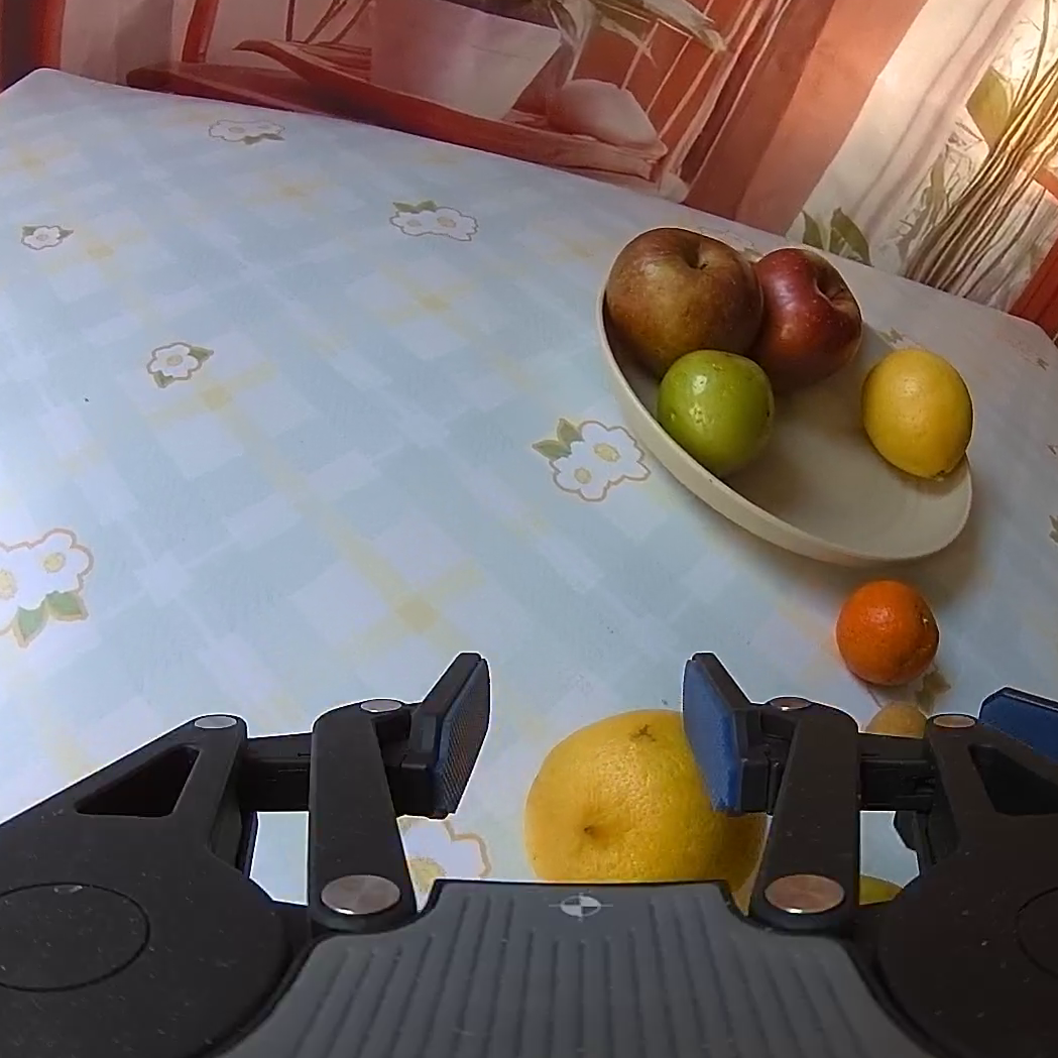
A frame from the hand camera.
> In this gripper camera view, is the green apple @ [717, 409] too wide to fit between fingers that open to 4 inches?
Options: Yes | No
No
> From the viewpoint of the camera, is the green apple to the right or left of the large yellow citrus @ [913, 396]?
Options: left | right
left
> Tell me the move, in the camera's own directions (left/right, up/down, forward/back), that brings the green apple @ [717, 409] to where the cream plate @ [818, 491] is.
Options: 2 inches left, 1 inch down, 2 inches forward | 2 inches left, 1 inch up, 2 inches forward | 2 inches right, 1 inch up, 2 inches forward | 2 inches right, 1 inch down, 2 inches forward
2 inches right, 1 inch down, 2 inches forward
